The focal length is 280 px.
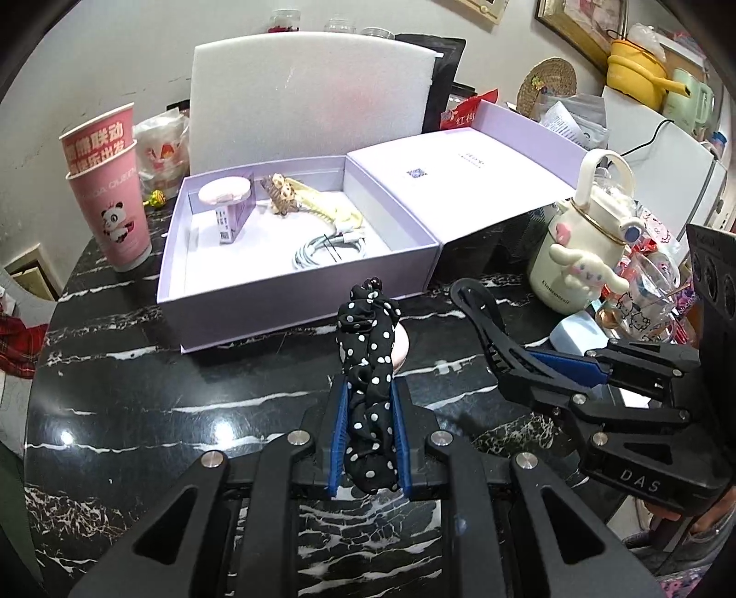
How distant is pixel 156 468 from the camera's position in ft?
0.409

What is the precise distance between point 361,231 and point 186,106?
0.439 metres

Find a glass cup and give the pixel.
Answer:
(652, 299)

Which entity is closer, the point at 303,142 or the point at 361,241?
the point at 361,241

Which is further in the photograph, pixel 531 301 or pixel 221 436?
pixel 531 301

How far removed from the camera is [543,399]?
11.3 centimetres

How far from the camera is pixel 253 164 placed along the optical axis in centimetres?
29.5

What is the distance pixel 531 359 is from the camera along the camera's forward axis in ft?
0.439

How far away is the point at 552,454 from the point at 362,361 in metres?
0.186

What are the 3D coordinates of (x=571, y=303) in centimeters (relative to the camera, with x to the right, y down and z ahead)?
(22.2, -0.8, 24.8)

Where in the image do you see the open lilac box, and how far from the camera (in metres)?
(294,257), 0.260 metres

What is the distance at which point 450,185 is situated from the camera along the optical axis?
26.6 centimetres

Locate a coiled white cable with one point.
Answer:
(326, 250)

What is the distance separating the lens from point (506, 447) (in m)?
0.173

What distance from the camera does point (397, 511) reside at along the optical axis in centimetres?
13.9

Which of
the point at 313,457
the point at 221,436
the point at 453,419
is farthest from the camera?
the point at 453,419

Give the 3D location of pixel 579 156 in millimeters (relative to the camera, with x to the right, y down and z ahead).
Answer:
(260, -190, 232)

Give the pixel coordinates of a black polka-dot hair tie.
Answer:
(370,363)

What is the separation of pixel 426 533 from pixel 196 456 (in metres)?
0.153

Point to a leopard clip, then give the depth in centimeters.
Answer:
(280, 197), 29.2 centimeters

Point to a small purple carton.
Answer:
(234, 221)

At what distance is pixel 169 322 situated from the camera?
0.518 feet

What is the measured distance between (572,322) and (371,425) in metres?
0.247
